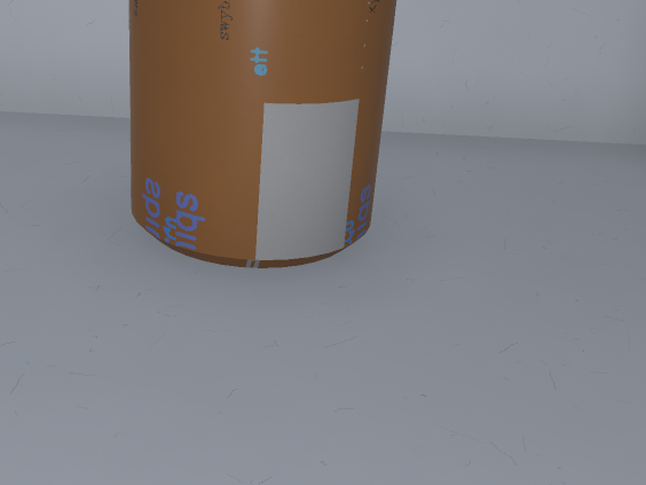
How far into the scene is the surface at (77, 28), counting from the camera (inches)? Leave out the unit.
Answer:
16.5
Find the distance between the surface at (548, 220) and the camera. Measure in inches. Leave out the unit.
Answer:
14.3
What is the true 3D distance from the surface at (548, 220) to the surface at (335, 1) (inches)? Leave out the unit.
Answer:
5.9
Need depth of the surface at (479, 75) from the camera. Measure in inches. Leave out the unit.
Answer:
17.8
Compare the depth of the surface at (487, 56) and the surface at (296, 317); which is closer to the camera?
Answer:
surface at (296, 317)
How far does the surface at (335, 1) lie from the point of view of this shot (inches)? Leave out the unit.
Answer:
10.3
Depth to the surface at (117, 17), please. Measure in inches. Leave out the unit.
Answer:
16.5
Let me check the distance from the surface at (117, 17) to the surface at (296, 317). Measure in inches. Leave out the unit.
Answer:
8.5
